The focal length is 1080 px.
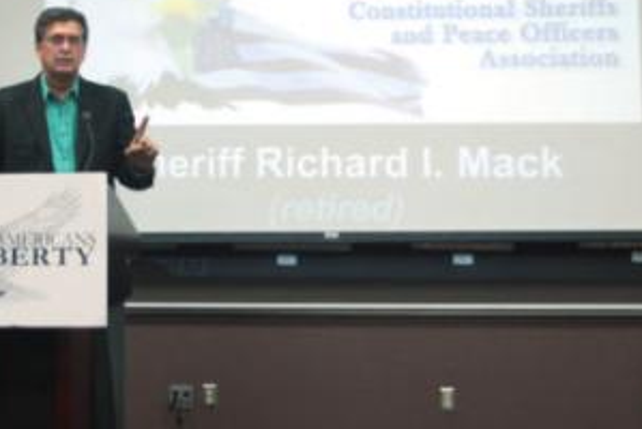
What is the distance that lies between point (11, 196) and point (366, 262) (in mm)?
2485

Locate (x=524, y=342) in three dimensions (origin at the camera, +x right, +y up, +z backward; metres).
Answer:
(0.90, -0.56, -4.96)

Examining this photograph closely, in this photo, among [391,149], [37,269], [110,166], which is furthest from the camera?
[391,149]

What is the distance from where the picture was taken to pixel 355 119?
4.92m

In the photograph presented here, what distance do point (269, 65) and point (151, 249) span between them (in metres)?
1.02

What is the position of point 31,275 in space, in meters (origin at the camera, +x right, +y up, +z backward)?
(-0.73, -0.15, -2.69)

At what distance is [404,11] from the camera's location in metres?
4.93

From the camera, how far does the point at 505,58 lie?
4895mm

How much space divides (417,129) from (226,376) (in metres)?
1.43

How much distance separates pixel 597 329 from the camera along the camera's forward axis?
4951mm

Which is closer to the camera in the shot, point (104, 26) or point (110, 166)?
point (110, 166)

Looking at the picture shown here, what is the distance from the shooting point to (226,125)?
497 cm

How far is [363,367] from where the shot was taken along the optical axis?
499cm

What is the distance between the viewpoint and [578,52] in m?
4.88

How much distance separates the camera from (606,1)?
4.88m

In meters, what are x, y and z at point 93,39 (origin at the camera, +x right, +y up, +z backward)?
(-1.07, 0.82, -5.01)

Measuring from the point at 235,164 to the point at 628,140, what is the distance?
1750 mm

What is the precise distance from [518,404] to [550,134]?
121cm

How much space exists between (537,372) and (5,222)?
2936mm

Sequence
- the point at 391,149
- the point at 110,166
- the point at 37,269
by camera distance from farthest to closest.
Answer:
the point at 391,149 > the point at 110,166 > the point at 37,269

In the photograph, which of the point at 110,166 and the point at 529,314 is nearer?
the point at 110,166

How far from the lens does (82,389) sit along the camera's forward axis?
9.65 ft
